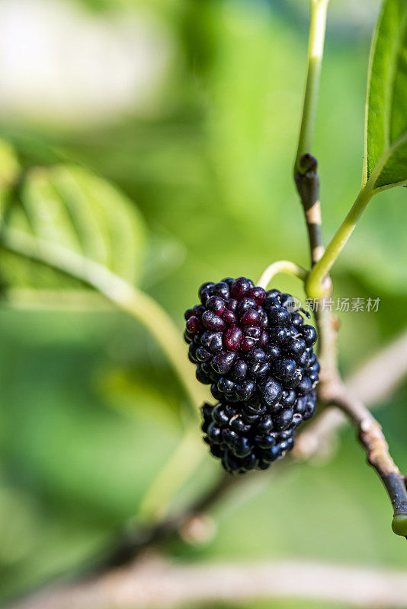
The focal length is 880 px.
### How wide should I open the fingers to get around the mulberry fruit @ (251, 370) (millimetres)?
~15 mm.

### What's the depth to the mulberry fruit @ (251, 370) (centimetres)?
~10.8 cm.

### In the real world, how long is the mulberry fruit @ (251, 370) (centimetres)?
~2.4 cm.

